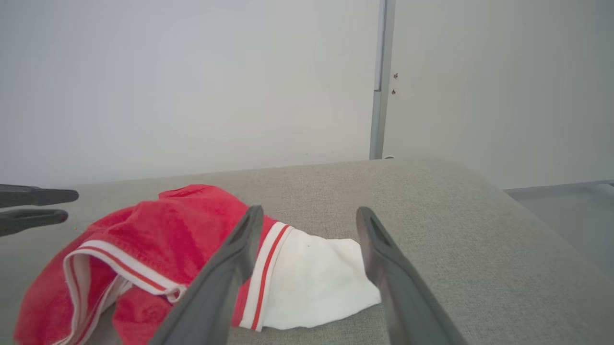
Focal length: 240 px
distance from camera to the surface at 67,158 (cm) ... 56.4
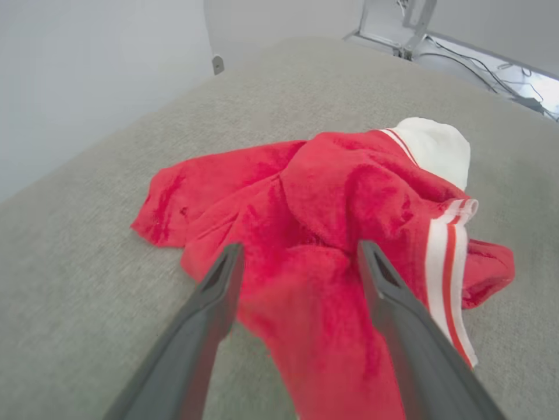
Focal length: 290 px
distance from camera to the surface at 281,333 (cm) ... 14.4
